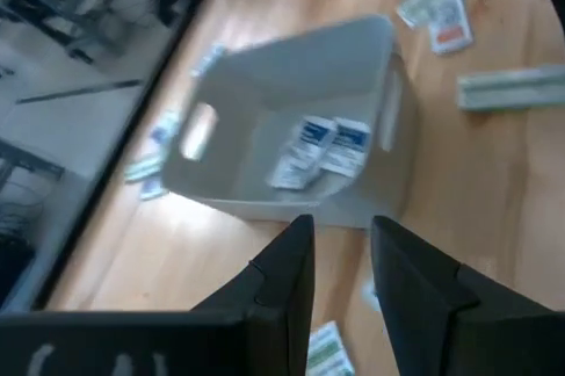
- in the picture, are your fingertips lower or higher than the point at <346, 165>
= lower
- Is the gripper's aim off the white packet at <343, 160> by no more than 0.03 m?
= no
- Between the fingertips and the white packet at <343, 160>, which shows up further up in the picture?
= the white packet at <343, 160>
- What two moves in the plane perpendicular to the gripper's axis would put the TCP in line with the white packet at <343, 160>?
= 0.016 m right and 0.045 m down
